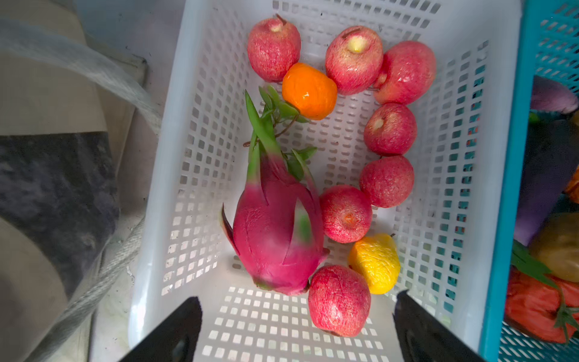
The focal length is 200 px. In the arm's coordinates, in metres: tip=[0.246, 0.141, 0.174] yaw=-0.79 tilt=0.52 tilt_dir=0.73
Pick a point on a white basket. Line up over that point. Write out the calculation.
White basket: at (258, 326)
Going straight down, the gripper lands at: (288, 260)
Gap right in the image ≈ -0.029 m
Gap up in the image ≈ -0.067 m
Image right, in the arm's axes = (cos(yaw), sin(yaw)) = (cos(-0.79), sin(-0.79)) = (0.704, -0.710)
Image up, in the arm's axes = (-sin(yaw), cos(yaw)) = (0.710, 0.704)
Move = gap right × image right + gap up × image up = -0.029 × (0.704, -0.710) + (-0.067) × (0.710, 0.704) = (-0.068, -0.027) m
Target = tip + move = (0.246, 0.141) + (-0.068, -0.027) = (0.178, 0.114) m
Distance to move = √((-0.068)² + (-0.027)²) = 0.073 m
Lined up to begin with (within 0.02 m)? 0.073 ≥ 0.02, so no
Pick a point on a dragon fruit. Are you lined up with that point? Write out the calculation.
Dragon fruit: at (276, 234)
Going straight down, the gripper lands at: (288, 260)
Gap right in the image ≈ -0.010 m
Gap up in the image ≈ 0.020 m
Image right, in the arm's axes = (cos(yaw), sin(yaw)) = (cos(-0.79), sin(-0.79)) = (0.704, -0.710)
Image up, in the arm's axes = (-sin(yaw), cos(yaw)) = (0.710, 0.704)
Move = gap right × image right + gap up × image up = -0.010 × (0.704, -0.710) + 0.020 × (0.710, 0.704) = (0.007, 0.021) m
Target = tip + move = (0.246, 0.141) + (0.007, 0.021) = (0.253, 0.162) m
Distance to move = √(0.007² + 0.021²) = 0.022 m
Lined up (within 0.02 m)? 0.022 ≥ 0.02, so no
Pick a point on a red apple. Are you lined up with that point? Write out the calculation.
Red apple: at (354, 50)
Going straight down, the gripper lands at: (288, 260)
Gap right in the image ≈ 0.068 m
Gap up in the image ≈ 0.188 m
Image right, in the arm's axes = (cos(yaw), sin(yaw)) = (cos(-0.79), sin(-0.79)) = (0.704, -0.710)
Image up, in the arm's axes = (-sin(yaw), cos(yaw)) = (0.710, 0.704)
Move = gap right × image right + gap up × image up = 0.068 × (0.704, -0.710) + 0.188 × (0.710, 0.704) = (0.181, 0.084) m
Target = tip + move = (0.246, 0.141) + (0.181, 0.084) = (0.427, 0.225) m
Distance to move = √(0.181² + 0.084²) = 0.200 m
Lined up (within 0.02 m)? 0.200 ≥ 0.02, so no
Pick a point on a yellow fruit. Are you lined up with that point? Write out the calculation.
Yellow fruit: at (372, 258)
Going straight down, the gripper lands at: (288, 260)
Gap right in the image ≈ 0.086 m
Gap up in the image ≈ -0.010 m
Image right, in the arm's axes = (cos(yaw), sin(yaw)) = (cos(-0.79), sin(-0.79)) = (0.704, -0.710)
Image up, in the arm's axes = (-sin(yaw), cos(yaw)) = (0.710, 0.704)
Move = gap right × image right + gap up × image up = 0.086 × (0.704, -0.710) + (-0.010) × (0.710, 0.704) = (0.053, -0.068) m
Target = tip + move = (0.246, 0.141) + (0.053, -0.068) = (0.299, 0.073) m
Distance to move = √(0.053² + (-0.068)²) = 0.086 m
Lined up (within 0.02 m)? 0.086 ≥ 0.02, so no
